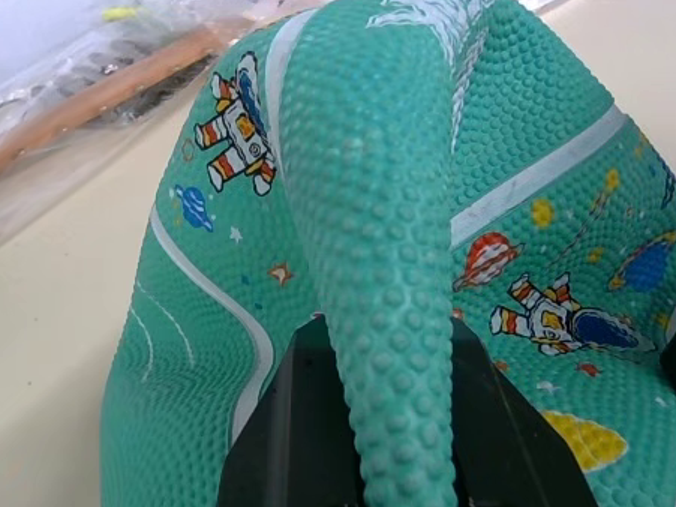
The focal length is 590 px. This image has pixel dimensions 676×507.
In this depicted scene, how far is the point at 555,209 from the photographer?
123 mm

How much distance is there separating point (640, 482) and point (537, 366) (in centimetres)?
2.5

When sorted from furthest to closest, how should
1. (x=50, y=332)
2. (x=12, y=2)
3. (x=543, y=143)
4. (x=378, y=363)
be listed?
1. (x=12, y=2)
2. (x=50, y=332)
3. (x=543, y=143)
4. (x=378, y=363)

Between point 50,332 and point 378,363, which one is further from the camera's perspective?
point 50,332

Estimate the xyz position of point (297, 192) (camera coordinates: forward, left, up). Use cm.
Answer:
(7.4, 0.5, 0.8)

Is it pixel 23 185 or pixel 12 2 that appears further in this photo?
pixel 12 2

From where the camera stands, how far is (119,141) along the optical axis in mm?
412

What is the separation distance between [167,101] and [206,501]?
0.40m

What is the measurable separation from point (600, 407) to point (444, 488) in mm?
57

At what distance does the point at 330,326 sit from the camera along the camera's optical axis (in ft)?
0.22

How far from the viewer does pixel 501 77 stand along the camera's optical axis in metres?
0.12

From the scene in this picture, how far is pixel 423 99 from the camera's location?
2.93 inches

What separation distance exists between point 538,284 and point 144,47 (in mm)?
467

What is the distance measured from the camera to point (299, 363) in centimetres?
6.7

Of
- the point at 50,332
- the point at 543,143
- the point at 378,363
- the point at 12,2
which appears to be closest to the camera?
the point at 378,363

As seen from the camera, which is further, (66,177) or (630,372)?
(66,177)

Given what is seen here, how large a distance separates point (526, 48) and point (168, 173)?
0.268 ft

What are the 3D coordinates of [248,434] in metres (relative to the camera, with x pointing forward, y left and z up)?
(0.063, 0.010, -0.019)

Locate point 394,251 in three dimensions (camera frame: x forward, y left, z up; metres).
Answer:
(0.064, -0.006, 0.000)

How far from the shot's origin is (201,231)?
0.13 metres

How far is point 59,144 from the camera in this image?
0.41 meters

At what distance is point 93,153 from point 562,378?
0.38m

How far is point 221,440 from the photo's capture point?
0.336 ft
